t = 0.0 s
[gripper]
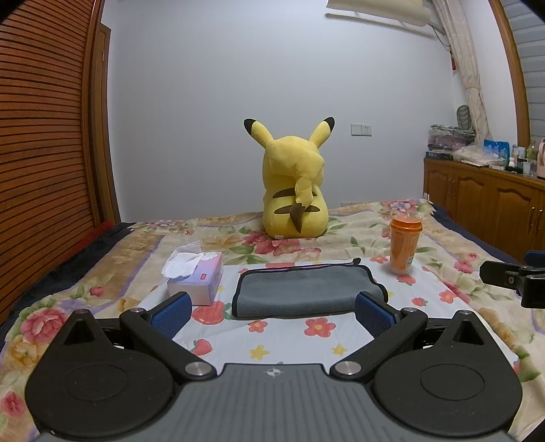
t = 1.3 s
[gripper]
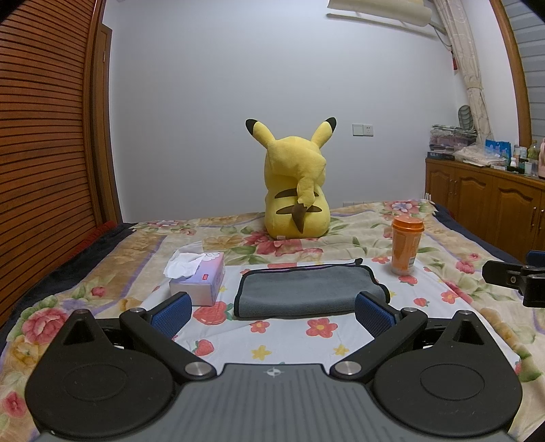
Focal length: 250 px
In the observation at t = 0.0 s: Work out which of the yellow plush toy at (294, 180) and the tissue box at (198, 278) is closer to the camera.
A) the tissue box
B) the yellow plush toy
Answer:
A
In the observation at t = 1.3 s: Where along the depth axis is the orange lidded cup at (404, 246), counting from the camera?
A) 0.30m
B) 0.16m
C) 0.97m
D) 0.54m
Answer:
D
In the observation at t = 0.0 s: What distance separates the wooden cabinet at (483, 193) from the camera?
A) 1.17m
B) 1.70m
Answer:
A
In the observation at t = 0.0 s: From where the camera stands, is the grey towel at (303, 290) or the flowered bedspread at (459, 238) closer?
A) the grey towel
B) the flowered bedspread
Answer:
A
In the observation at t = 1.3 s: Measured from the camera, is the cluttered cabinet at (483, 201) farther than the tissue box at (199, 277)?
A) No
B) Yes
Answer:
B
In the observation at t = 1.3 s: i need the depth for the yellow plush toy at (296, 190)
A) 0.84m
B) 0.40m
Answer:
A
